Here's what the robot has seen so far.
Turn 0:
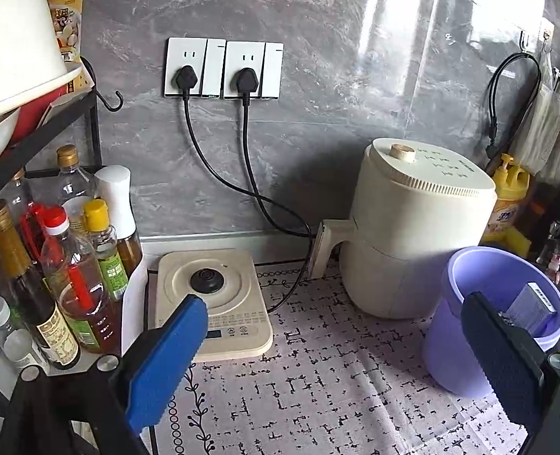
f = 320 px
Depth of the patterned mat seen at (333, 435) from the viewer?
34 cm
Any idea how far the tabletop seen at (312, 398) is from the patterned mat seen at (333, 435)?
6 cm
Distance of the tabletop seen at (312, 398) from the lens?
38 cm
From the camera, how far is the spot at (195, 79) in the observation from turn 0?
41 cm
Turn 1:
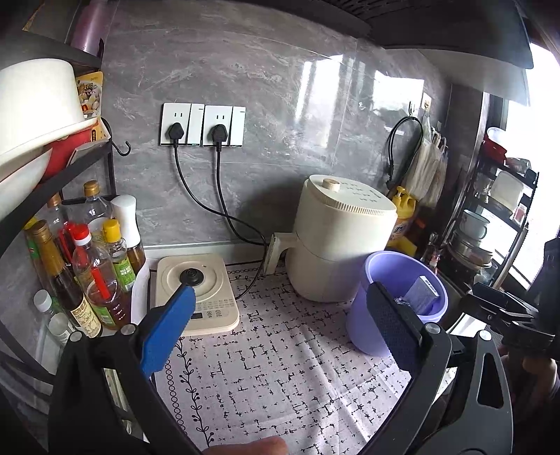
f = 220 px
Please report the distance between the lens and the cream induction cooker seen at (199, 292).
42 cm
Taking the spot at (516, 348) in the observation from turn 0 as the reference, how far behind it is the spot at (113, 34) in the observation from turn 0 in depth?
29 cm
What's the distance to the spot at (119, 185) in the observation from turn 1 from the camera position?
37 cm
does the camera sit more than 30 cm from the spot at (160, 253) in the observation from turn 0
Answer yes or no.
yes
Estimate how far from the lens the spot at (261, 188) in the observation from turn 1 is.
52 cm
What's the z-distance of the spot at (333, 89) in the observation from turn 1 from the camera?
45 cm
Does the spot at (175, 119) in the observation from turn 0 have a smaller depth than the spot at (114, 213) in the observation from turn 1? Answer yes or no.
no
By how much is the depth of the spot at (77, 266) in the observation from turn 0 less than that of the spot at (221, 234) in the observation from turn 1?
22 cm
